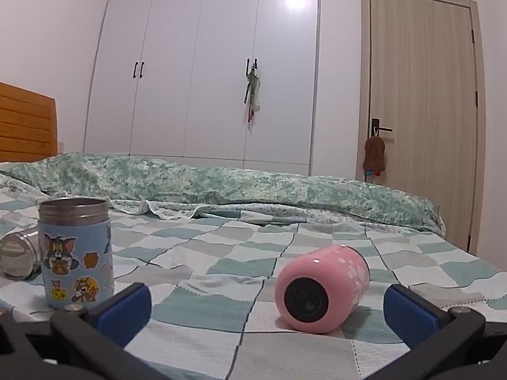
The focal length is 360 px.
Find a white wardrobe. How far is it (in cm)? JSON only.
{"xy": [196, 10], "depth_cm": 234.9}
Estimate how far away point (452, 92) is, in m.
2.194
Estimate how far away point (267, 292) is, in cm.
45.3
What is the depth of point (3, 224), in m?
0.679
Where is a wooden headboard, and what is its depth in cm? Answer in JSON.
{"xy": [4, 129], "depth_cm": 155.5}
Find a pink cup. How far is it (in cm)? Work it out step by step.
Pixel: (319, 288)
Opposite edges: (294, 259), (349, 314)
Size in the image = sqrt((349 - 294)^2 + (314 - 259)^2) = 78 px
True size ≈ 7.7 cm
Depth = focal length * true size / size in the image = 360 * 7.7 / 78 = 35.5 cm
